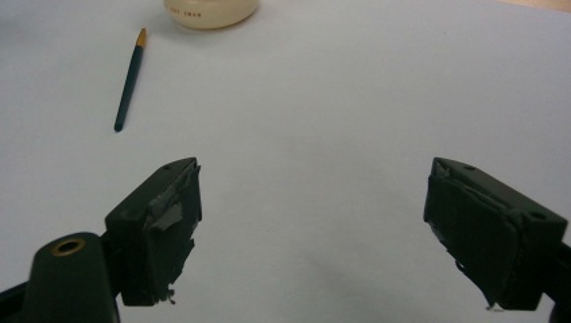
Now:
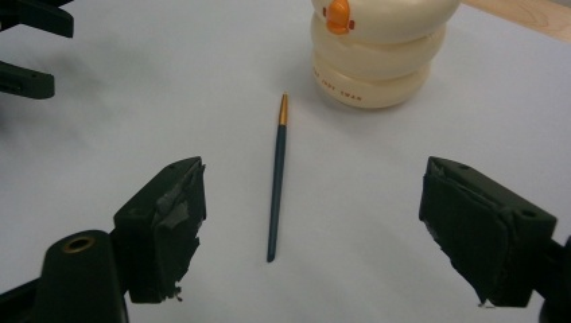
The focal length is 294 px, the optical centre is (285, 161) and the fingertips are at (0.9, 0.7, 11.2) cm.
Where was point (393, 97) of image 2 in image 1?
[239, 11]
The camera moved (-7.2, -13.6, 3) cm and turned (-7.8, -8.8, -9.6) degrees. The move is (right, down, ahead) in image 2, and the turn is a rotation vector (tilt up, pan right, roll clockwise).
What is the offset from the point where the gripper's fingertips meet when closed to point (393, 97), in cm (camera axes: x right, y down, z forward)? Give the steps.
Match in image 1: (239, 11)
Lens distortion: small
Corrected for the turn = (239, 11) rotated by (7.8, 8.8, 9.6) degrees = (314, -45)
Parallax in y = -45 - 97 = -142 px
Pixels from centre = -45 - 161 = -206 px
Depth = (focal length × move down - pixels from centre × move ahead) / parallax = (294 × (-13.6) - (-206) × 3) / (-142) = (-3998.4 - (-618)) / (-142) = -3380.4 / (-142) = 23.8 cm
Right of the camera ≈ 8.9 cm
Down from the camera ≈ -5.2 cm
From the fingertips = (right, down, depth) - fingertips = (8.9, -5.2, 23.8) - (0.9, 0.7, 11.2) = (8.0, -5.9, 12.6) cm
Between the fingers? no
